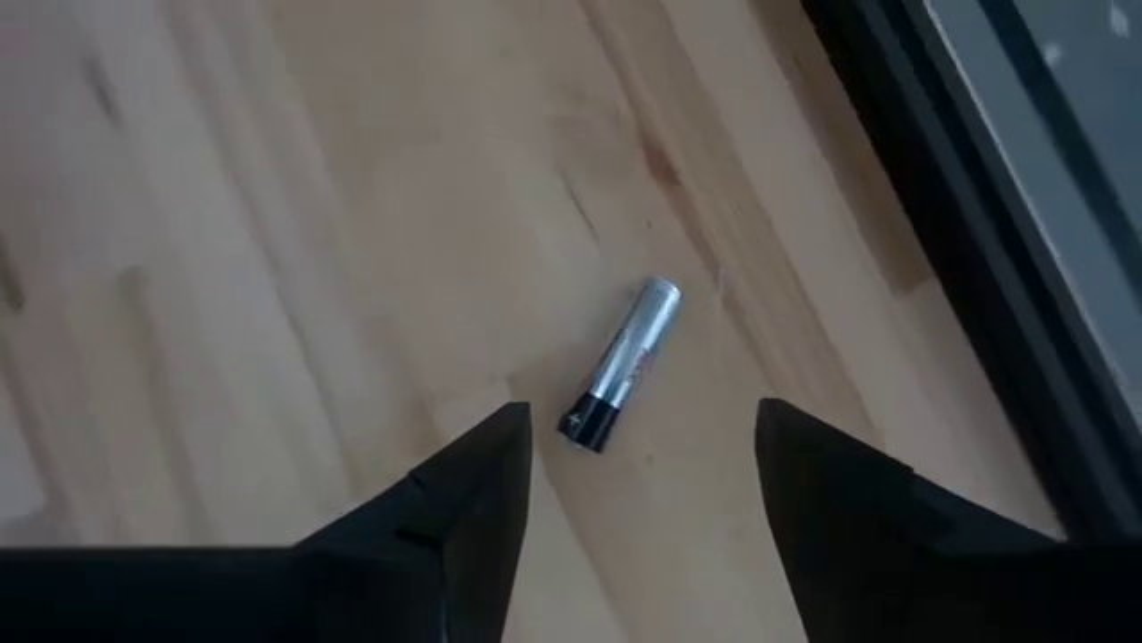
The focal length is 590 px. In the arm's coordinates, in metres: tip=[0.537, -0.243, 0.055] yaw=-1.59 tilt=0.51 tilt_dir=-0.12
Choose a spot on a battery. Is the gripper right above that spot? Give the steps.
Battery: pixel (623, 363)
Spot straight below the gripper: (605, 421)
Offset right in the image ~ 0.005 m
Offset up in the image ~ 0.015 m
Image right, in the arm's axes = (cos(yaw), sin(yaw)) = (cos(-1.59), sin(-1.59)) = (-0.019, -1.000)
Image up, in the arm's axes = (-sin(yaw), cos(yaw)) = (1.000, -0.019)
Move = offset right * image right + offset up * image up = 0.005 * (-0.019, -1.000) + 0.015 * (1.000, -0.019) = (0.015, -0.005) m
Goal = tip + move = (0.537, -0.243) + (0.015, -0.005) = (0.552, -0.248) m
Distance to move = sqrt(0.015**2 + (-0.005)**2) = 0.016 m
Lined up (within 0.02 m)? 0.016 < 0.02, so yes
